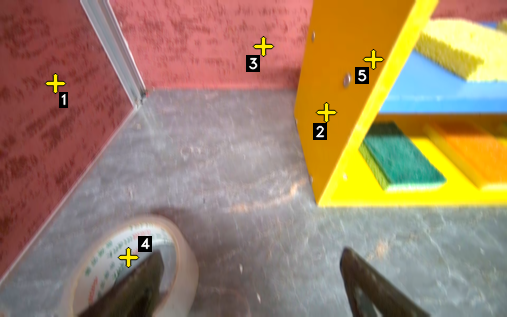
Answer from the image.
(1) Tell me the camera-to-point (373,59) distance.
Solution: 121 millimetres
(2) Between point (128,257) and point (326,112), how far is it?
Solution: 261 millimetres
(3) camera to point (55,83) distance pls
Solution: 282 millimetres
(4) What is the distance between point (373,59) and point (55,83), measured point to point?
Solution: 429 millimetres
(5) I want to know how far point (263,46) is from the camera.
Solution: 401 millimetres
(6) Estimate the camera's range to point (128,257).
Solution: 190 millimetres
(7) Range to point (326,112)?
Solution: 201 millimetres
